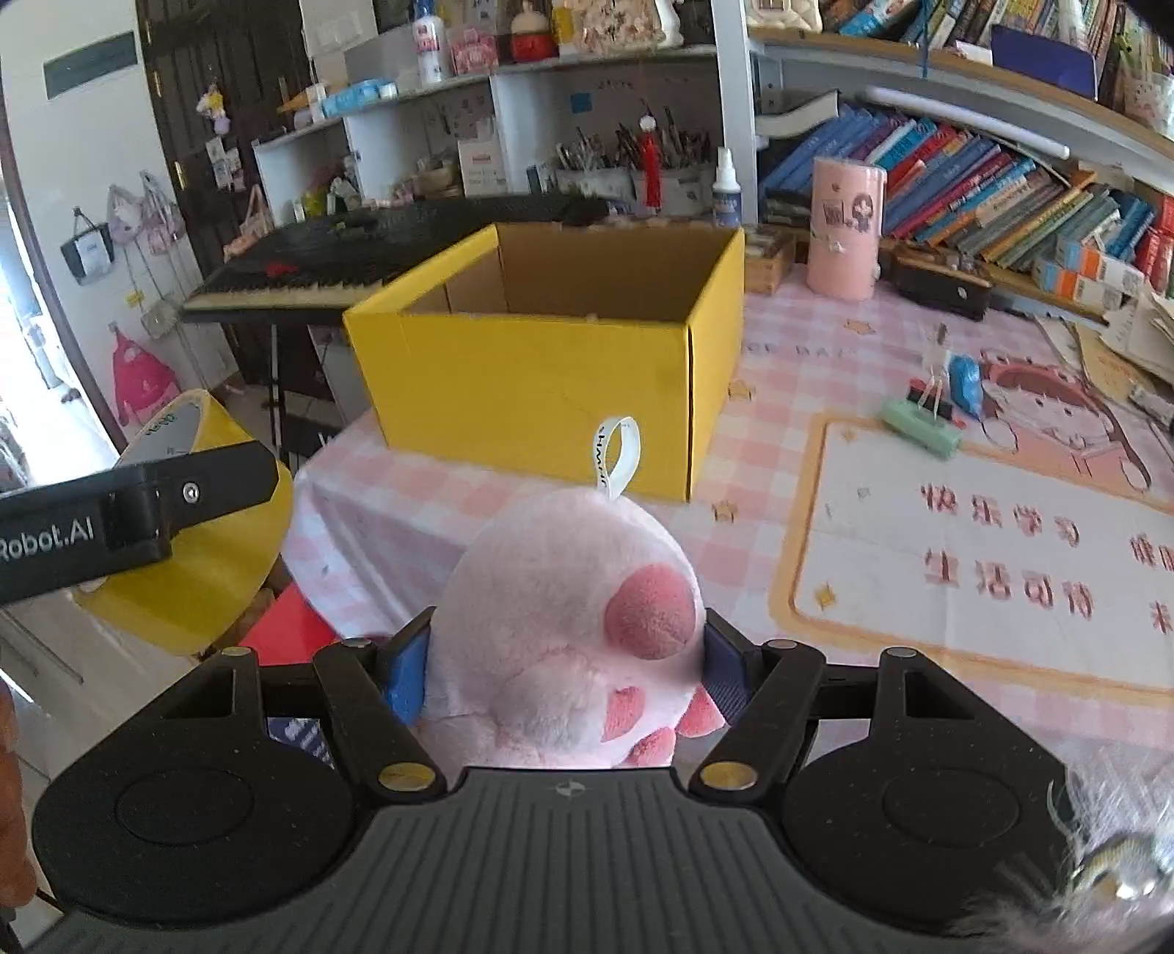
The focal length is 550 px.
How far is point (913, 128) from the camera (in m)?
0.515
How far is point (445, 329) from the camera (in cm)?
32.0
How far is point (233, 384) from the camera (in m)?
2.306
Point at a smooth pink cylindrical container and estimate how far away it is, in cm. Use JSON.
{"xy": [843, 227], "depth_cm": 50.0}
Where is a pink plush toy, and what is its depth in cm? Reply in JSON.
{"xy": [563, 609], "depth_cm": 10.5}
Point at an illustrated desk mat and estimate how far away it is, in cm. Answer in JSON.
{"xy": [952, 623], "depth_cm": 24.0}
